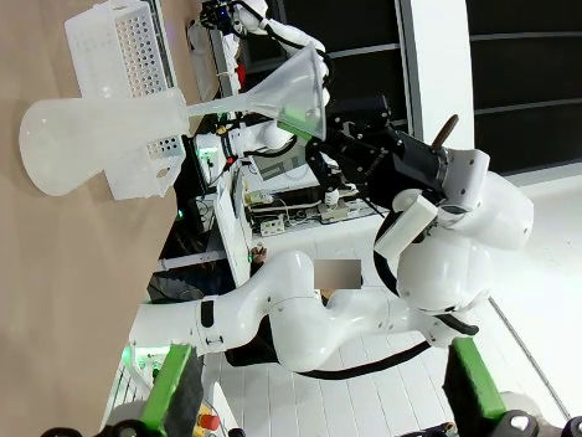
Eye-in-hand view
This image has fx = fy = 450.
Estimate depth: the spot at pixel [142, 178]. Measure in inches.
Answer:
Around 23.7 in
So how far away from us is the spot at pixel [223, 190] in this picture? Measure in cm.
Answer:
Around 206.8 cm
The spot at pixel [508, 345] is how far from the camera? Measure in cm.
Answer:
Around 301.7 cm
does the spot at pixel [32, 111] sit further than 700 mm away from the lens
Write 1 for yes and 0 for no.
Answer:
0
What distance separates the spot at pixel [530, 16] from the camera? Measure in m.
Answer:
Around 4.156 m
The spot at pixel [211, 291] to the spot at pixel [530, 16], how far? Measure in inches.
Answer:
Around 173.5 in
